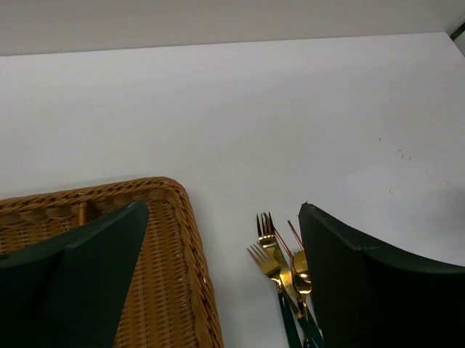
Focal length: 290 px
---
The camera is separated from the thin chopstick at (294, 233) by 41.5 centimetres.
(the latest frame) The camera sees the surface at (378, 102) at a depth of 55.0 centimetres.
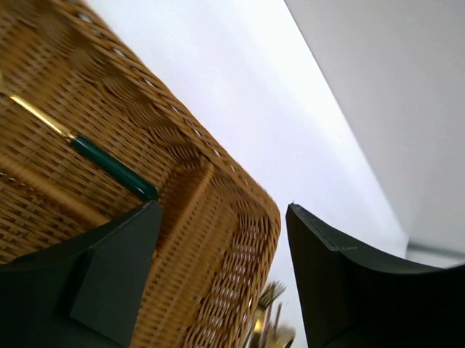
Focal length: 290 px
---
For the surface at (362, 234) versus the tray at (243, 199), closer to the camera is the tray at (243, 199).
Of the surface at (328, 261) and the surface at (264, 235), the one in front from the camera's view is the surface at (328, 261).
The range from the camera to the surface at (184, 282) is 29.1 centimetres.
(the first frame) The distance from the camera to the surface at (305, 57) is 57.1 centimetres.
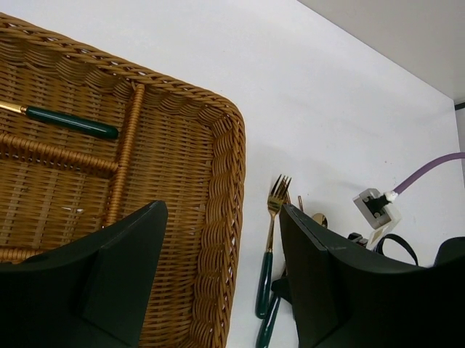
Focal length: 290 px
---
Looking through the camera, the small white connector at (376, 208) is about 29.9 centimetres away.
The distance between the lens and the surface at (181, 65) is 37.6 centimetres.
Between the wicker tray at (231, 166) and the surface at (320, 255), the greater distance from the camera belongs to the wicker tray at (231, 166).
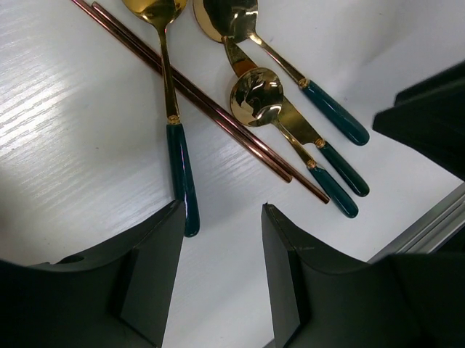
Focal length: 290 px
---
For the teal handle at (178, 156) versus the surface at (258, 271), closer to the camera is the teal handle at (178, 156).
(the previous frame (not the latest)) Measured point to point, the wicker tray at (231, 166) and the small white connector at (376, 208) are 16.0 centimetres apart.
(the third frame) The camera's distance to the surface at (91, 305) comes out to 7.5 centimetres.
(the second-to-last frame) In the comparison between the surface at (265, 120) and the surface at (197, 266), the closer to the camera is the surface at (197, 266).
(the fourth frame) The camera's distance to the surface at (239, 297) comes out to 25.9 centimetres.
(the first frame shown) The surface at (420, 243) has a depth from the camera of 43.7 centimetres.
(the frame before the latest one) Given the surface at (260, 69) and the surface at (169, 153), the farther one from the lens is the surface at (260, 69).
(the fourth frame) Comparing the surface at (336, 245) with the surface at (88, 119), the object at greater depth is the surface at (336, 245).
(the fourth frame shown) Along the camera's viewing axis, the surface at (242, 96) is 18.6 centimetres out.
